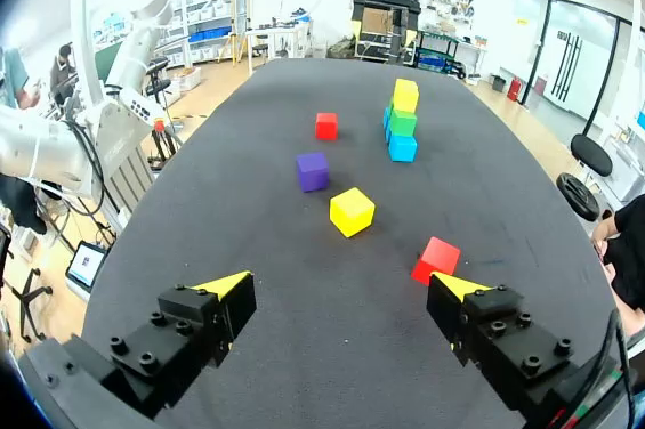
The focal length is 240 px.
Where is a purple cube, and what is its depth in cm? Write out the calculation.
Pixel: (313, 170)
Endpoints: (310, 153), (316, 190)
Apparent size = √((316 − 310)² + (190 − 153)²) = 37 px
True size ≈ 4.2 cm
Depth = focal length × true size / apparent size = 240 × 4.2 / 37 = 27.2 cm
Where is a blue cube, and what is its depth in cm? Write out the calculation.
Pixel: (402, 147)
Endpoints: (388, 148), (417, 148)
Apparent size = 417 − 388 = 29 px
True size ≈ 3.9 cm
Depth = focal length × true size / apparent size = 240 × 3.9 / 29 = 32.3 cm
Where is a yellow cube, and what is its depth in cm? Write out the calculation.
Pixel: (351, 208)
Endpoints: (337, 195), (366, 227)
Apparent size = √((366 − 337)² + (227 − 195)²) = 43 px
True size ≈ 4.2 cm
Depth = focal length × true size / apparent size = 240 × 4.2 / 43 = 23.4 cm
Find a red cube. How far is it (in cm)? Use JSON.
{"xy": [440, 257], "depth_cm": 18.5}
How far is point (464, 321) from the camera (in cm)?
6.6
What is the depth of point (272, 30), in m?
1.856
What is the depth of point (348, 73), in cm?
62.5
